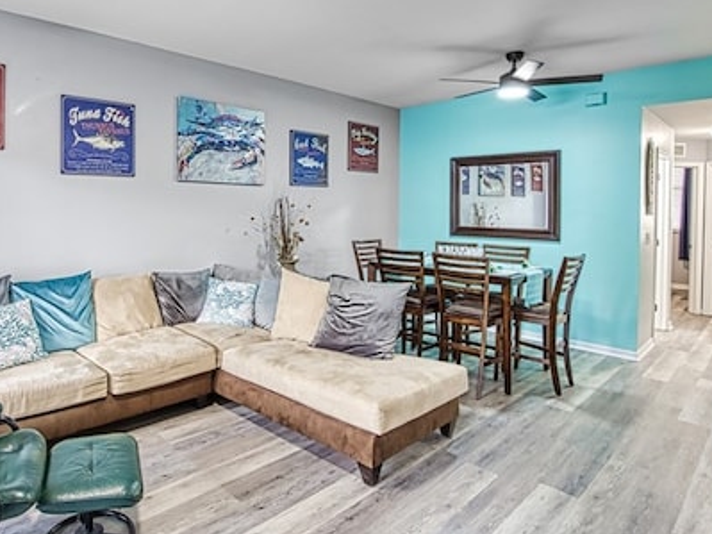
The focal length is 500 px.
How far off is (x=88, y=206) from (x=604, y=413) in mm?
4078

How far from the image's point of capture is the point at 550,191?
5540 millimetres

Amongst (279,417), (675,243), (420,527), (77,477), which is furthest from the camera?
(675,243)

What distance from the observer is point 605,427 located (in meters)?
3.63

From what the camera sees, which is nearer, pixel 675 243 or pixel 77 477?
pixel 77 477

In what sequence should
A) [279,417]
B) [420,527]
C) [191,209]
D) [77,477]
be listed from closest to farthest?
1. [77,477]
2. [420,527]
3. [279,417]
4. [191,209]

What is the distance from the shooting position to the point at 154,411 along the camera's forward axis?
3.39m

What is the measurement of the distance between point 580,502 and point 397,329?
1244mm

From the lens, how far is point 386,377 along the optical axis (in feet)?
9.46

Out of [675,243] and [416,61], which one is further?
[675,243]

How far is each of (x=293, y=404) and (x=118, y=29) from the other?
119 inches

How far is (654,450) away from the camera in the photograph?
335cm

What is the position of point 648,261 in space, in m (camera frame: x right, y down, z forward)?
(2.83, -0.08, 5.46)

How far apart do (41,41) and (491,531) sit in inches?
161

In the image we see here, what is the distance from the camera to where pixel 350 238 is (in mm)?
6170

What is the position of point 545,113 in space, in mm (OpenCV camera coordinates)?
(1929, -1626, 5490)

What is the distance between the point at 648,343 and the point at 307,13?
4.71 m

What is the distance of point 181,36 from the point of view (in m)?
3.67

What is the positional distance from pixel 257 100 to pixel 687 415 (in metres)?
4.30

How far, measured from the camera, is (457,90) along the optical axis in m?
5.70

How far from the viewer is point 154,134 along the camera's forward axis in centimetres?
399

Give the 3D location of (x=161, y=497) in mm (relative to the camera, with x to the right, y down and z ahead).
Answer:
(-971, 1133, 2420)

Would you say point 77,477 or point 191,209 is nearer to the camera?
point 77,477
